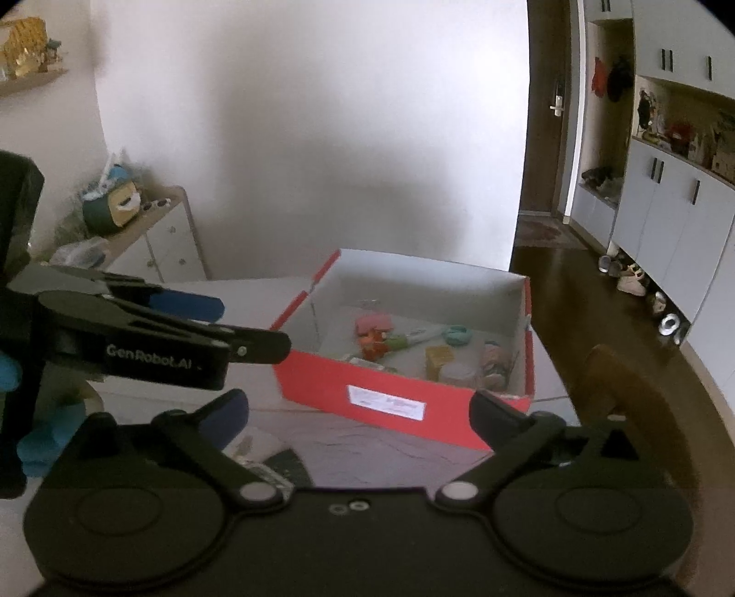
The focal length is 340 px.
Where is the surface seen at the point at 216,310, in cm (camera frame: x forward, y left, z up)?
(21.9, 9.9, 0.2)

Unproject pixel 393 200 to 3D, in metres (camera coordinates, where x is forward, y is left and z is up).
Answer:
(1.154, -0.113, 0.394)

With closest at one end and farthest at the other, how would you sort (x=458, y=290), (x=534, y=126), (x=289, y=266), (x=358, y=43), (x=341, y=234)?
1. (x=458, y=290)
2. (x=358, y=43)
3. (x=341, y=234)
4. (x=289, y=266)
5. (x=534, y=126)

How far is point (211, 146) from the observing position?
1026 mm

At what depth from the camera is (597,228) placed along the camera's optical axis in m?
2.076

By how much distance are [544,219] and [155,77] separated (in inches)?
113.07

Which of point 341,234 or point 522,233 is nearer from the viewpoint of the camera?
point 341,234

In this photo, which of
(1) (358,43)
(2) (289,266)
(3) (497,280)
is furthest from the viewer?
(2) (289,266)

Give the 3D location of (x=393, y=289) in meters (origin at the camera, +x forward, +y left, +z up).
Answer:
(0.494, -0.047, 0.034)

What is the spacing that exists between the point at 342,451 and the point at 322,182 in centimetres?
98.6

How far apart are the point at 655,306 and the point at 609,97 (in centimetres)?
165.1

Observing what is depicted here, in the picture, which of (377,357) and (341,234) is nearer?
(377,357)

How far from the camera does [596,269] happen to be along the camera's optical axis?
195.2 centimetres

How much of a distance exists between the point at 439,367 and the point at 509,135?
1001 mm

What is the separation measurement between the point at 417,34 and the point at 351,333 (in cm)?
96.0

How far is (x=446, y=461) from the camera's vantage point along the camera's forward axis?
32.8 cm

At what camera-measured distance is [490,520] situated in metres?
0.051

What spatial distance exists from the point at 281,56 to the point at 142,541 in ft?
3.910

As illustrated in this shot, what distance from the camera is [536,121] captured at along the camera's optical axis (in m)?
2.153

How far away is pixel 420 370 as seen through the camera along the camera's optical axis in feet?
1.404

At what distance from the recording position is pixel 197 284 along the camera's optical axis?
2.105ft

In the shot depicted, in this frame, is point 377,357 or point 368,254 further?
point 368,254

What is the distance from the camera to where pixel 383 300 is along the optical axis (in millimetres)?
512
